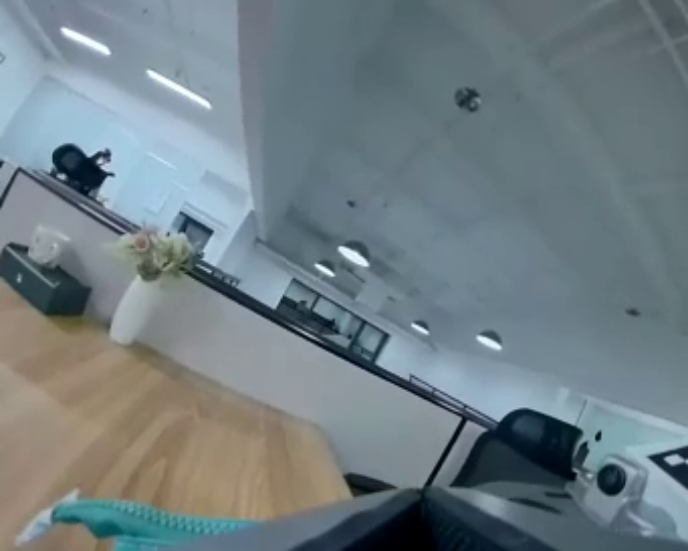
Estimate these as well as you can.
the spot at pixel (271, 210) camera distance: 195 inches
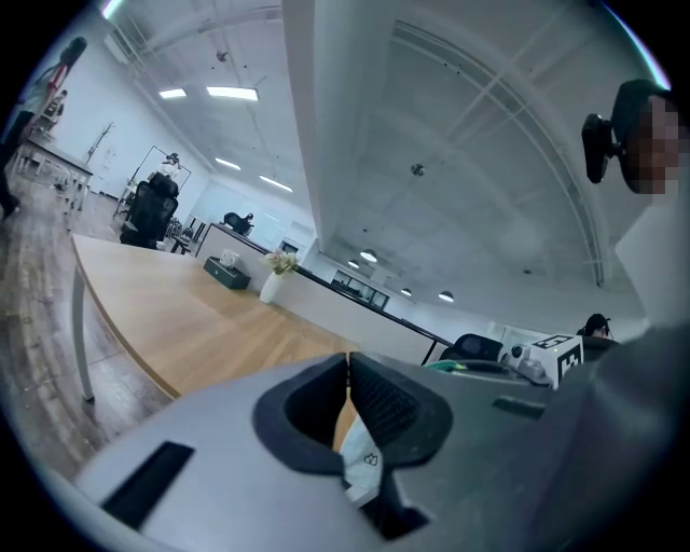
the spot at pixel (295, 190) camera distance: 182 inches
